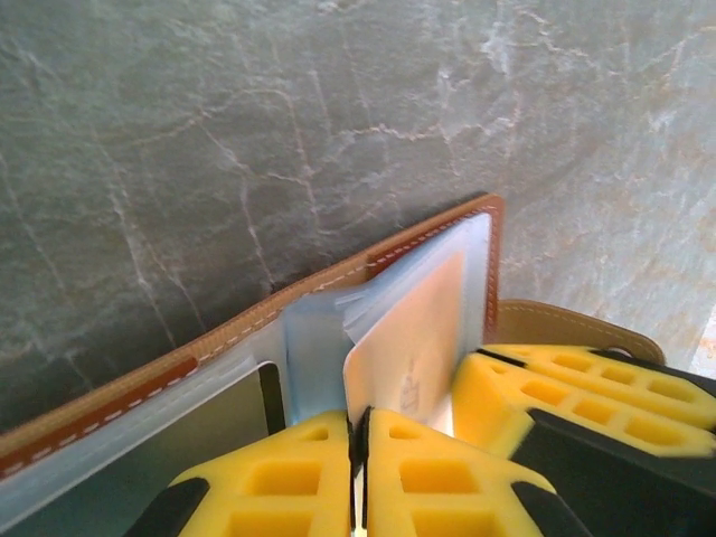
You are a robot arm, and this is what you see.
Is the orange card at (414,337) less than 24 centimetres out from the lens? Yes.
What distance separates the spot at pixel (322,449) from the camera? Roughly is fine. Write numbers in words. Seven centimetres.
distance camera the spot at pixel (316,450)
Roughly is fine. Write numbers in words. Seven centimetres.
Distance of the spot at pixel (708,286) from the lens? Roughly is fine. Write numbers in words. Forty-two centimetres.
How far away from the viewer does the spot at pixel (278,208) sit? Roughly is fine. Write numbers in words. Nine centimetres.
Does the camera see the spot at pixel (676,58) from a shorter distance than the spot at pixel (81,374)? No.
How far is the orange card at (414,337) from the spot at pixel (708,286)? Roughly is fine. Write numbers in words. Forty-five centimetres.
